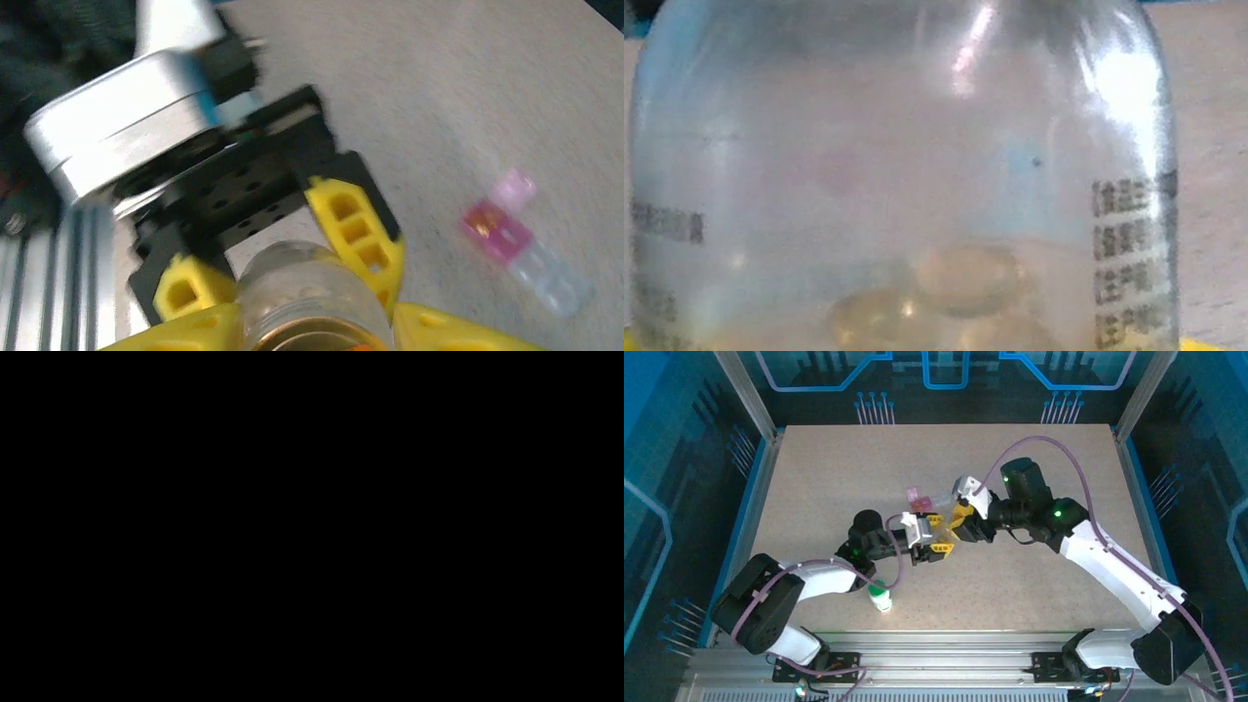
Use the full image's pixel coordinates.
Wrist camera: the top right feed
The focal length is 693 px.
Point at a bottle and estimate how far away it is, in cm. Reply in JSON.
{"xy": [901, 213], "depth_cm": 5.1}
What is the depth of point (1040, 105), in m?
0.053
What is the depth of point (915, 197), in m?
0.051
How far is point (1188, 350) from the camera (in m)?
0.074
